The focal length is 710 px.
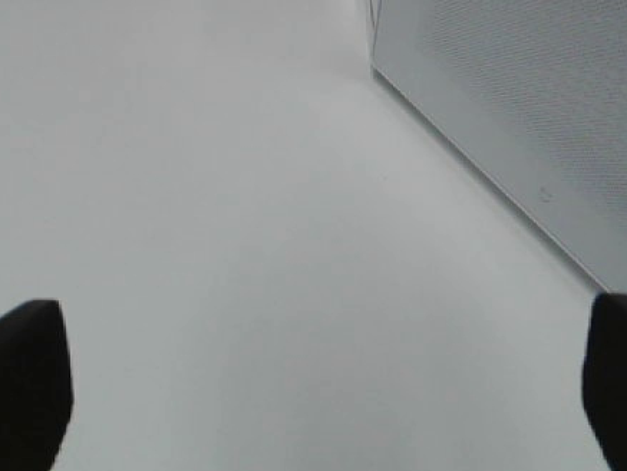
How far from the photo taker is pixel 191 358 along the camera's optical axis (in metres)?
0.394

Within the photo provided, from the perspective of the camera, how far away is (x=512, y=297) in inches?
16.68

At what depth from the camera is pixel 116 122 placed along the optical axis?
49.8 cm

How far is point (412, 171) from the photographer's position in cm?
48.0

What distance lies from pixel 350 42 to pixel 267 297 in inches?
9.64

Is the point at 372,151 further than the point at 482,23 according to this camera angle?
Yes

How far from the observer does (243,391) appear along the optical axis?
384 mm

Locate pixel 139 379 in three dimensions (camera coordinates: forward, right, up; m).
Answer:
(0.386, -0.091, -0.075)

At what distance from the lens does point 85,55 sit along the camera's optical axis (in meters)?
0.540

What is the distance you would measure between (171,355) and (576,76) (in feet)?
0.861

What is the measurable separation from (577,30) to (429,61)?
0.131 meters

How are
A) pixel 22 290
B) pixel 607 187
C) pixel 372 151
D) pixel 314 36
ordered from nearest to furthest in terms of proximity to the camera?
pixel 607 187 → pixel 22 290 → pixel 372 151 → pixel 314 36

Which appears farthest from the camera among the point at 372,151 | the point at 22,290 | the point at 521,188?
the point at 372,151

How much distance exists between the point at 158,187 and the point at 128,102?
86 mm

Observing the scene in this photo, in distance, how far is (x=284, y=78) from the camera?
20.94 inches

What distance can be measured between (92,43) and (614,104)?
15.31 inches

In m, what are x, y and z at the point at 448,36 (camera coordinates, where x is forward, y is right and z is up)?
(0.441, 0.086, 0.127)

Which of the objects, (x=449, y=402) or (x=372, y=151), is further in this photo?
(x=372, y=151)

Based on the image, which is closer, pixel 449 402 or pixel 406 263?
pixel 449 402

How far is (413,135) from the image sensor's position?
50.0 cm

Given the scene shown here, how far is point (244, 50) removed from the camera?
55.0 cm

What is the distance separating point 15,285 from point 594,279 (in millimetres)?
340

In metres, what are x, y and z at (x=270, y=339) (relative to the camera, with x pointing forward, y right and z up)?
(0.402, -0.024, -0.057)
